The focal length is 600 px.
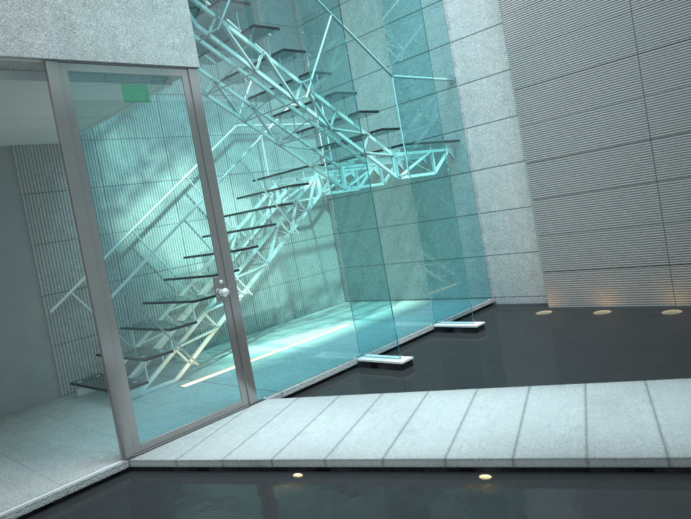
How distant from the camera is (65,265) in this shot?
4837 millimetres

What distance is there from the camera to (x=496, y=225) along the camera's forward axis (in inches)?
218

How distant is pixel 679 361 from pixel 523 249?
2.22 m

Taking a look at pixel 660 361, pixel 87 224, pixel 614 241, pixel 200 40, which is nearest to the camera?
pixel 87 224

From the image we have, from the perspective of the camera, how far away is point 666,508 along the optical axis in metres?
1.92

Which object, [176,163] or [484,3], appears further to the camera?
[484,3]

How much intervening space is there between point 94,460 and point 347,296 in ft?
6.30

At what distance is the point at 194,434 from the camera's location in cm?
327

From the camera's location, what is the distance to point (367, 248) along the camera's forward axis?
412 cm

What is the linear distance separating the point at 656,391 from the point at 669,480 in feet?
2.39

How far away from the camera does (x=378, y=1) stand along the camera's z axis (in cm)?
487

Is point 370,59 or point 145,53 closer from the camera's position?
point 145,53

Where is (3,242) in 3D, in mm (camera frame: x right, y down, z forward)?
(-2597, 27, 4544)

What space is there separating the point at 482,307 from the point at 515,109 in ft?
5.96

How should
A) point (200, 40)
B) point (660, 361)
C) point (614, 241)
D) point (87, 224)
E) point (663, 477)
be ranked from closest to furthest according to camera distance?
point (663, 477)
point (87, 224)
point (660, 361)
point (200, 40)
point (614, 241)

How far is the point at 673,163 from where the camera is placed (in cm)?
428

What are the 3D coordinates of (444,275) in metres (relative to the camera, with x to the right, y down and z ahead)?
(0.80, 0.30, 4.86)

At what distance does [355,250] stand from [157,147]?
5.01ft

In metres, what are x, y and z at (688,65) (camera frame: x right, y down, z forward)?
(2.36, -1.19, 4.12)

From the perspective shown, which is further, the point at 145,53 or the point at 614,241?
the point at 614,241

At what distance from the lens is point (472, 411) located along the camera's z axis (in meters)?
2.89

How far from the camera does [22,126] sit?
4.08 meters

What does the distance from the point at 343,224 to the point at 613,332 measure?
1974 mm
